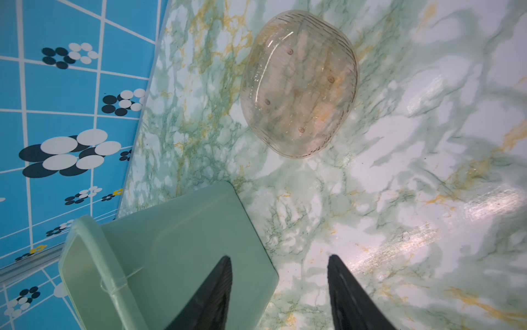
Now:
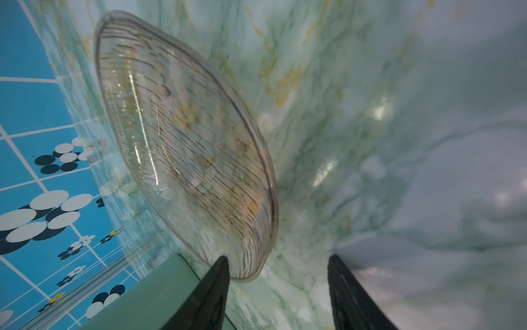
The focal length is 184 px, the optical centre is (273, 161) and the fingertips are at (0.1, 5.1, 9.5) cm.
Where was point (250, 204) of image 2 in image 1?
[323, 115]
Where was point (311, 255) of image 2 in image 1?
[354, 139]
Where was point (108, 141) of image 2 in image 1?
[197, 87]
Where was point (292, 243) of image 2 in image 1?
[343, 135]
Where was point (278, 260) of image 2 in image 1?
[330, 151]
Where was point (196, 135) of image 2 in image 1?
[300, 77]
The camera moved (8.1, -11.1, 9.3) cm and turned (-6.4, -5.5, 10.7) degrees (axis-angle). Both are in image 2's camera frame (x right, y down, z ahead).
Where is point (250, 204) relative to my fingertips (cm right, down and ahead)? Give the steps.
Same point in image 1: (323, 115)
Lens distortion: small
Without the rotation = (323, 115) rotated by (6.4, 5.5, -10.7) degrees = (333, 80)
Parallax in y = 80 - 204 = -124 px
Pixels from centre = 80 - 161 = -81 px
Depth = (focal length × move down - pixels from centre × move ahead) / parallax = (184 × (-11.1) - (-81) × 9.3) / (-124) = (-2042.4 - (-753.3)) / (-124) = -1289.1 / (-124) = 10.4 cm
Right of the camera = (x - centre x) × depth / focal length = (250 - 273) × 10.4 / 184 = -1.3 cm
Down from the camera = (y - centre y) × depth / focal length = (204 - 161) × 10.4 / 184 = 2.4 cm
From the fingertips = (right, down, depth) - fingertips = (-1.3, 2.4, 10.4) - (0.1, 5.1, 9.5) = (-1.4, -2.7, 0.9) cm
Is that point where the fingertips would close? no
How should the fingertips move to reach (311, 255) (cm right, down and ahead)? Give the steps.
Same point in image 1: (354, 139)
Lens distortion: small
Without the rotation = (354, 139) rotated by (6.4, 5.5, -10.7) degrees = (370, 99)
Parallax in y = 99 - 255 = -156 px
Pixels from centre = 99 - 161 = -62 px
Depth = (focal length × move down - pixels from centre × move ahead) / parallax = (184 × (-11.1) - (-62) × 9.3) / (-156) = (-2042.4 - (-576.6)) / (-156) = -1465.8 / (-156) = 9.4 cm
Right of the camera ≈ 2.0 cm
Down from the camera ≈ 4.5 cm
From the fingertips = (right, down, depth) - fingertips = (2.0, 4.5, 9.4) - (0.1, 5.1, 9.5) = (1.9, -0.6, -0.1) cm
Is that point where the fingertips would close? yes
